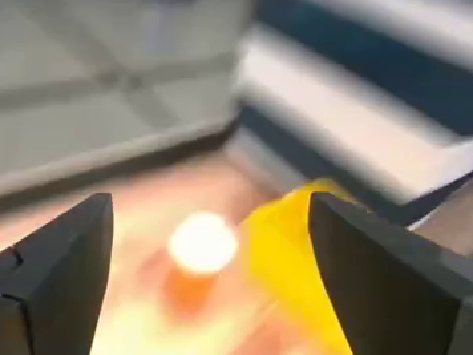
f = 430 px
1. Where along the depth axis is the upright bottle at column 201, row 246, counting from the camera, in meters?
0.33
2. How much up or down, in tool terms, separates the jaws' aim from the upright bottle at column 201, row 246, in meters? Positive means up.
-0.13
